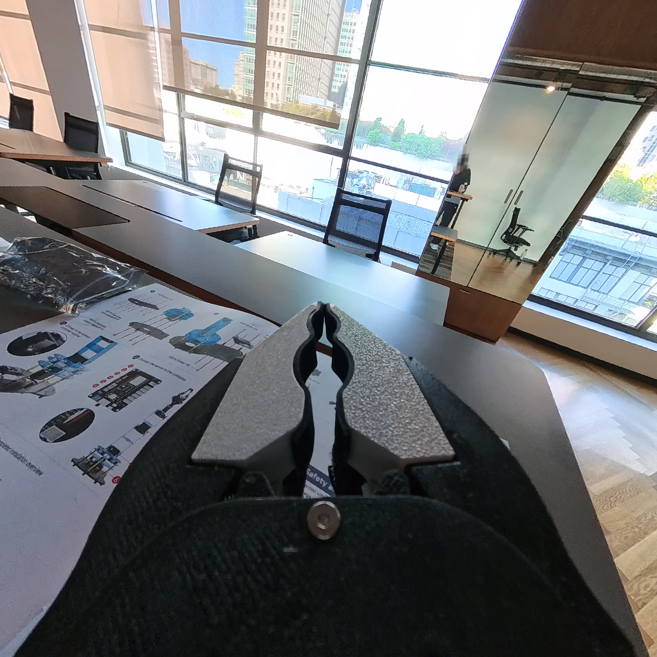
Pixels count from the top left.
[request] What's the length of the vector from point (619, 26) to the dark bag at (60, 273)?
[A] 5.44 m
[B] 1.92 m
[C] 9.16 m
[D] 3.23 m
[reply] [D] 3.23 m
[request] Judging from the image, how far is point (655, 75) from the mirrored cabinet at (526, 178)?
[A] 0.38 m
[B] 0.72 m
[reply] [B] 0.72 m
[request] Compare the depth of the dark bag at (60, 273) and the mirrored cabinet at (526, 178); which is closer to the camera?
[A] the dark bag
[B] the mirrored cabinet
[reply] [A] the dark bag
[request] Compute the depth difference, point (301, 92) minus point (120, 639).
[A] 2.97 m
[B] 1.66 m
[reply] [A] 2.97 m
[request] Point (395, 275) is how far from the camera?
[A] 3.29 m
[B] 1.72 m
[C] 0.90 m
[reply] [B] 1.72 m
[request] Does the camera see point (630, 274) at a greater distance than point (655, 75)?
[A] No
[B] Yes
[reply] [B] Yes
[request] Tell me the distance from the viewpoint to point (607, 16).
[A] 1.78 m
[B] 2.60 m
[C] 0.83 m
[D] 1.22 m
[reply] [A] 1.78 m
